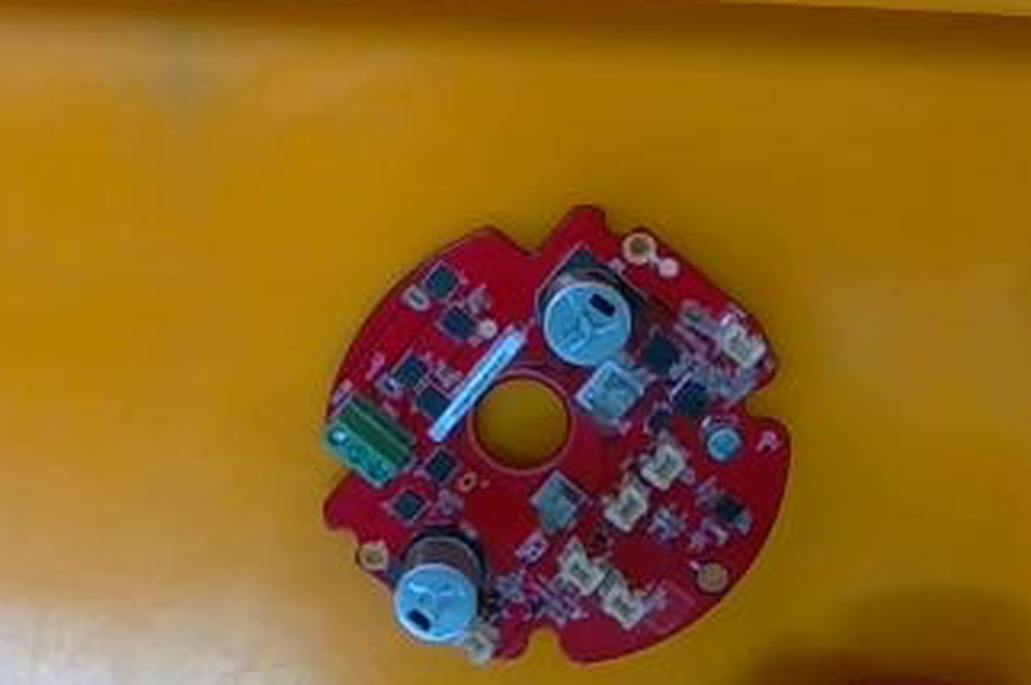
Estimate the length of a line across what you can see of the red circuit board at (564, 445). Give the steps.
Actual span ~ 9.1 cm
Endpoints: (389, 299), (732, 587)
Apparent span = sqrt((732 - 389)**2 + (587 - 299)**2) = 448 px
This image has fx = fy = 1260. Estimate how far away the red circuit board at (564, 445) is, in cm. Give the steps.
Distance from the camera = focal length * actual span / apparent span = 1260 * 9.1 / 448 = 25.6 cm
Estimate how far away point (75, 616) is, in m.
0.27
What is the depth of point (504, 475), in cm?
25.6
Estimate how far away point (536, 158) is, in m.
0.25
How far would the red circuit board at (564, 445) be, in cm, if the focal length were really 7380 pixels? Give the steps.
Distance from the camera = focal length * actual span / apparent span = 7380 * 9.1 / 448 = 149.9 cm
